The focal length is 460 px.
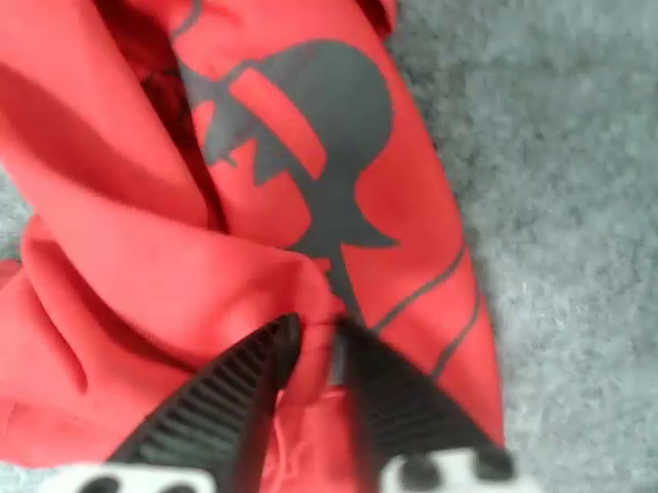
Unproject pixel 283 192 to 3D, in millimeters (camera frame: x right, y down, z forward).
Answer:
(-12, -14, 121)

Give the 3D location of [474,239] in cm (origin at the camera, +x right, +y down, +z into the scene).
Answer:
(4.8, -0.3, 15.2)

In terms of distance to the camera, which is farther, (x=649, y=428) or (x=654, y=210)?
(x=649, y=428)

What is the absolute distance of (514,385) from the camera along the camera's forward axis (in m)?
0.168

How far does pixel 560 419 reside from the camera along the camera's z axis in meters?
0.171

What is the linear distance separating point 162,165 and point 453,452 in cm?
8.8

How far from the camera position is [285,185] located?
0.121 meters

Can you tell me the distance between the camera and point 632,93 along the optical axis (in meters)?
0.136

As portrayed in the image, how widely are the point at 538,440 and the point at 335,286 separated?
0.351 feet

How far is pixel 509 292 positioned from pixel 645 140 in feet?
0.200

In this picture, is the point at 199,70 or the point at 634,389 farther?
the point at 634,389

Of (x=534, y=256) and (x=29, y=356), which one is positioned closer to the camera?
(x=29, y=356)

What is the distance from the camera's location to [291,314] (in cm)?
12.5

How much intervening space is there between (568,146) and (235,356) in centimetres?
11.5

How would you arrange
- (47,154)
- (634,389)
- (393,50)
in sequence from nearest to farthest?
(47,154)
(393,50)
(634,389)

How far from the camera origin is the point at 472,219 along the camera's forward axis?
0.150 meters

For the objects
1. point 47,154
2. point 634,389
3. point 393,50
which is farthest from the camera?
point 634,389

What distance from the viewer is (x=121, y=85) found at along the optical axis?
10.7cm

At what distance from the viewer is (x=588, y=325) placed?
15.9cm

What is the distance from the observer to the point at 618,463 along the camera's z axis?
0.176 metres

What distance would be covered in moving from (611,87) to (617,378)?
10.0 centimetres

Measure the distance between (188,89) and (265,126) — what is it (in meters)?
0.020

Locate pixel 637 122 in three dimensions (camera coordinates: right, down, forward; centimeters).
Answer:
(9.2, -3.7, 13.8)
